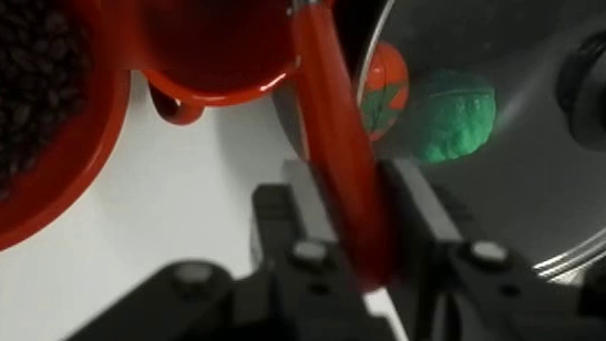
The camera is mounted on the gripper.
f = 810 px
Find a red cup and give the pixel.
(197,35)
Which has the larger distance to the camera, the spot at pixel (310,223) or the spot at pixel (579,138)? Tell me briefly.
The spot at pixel (579,138) is further away.
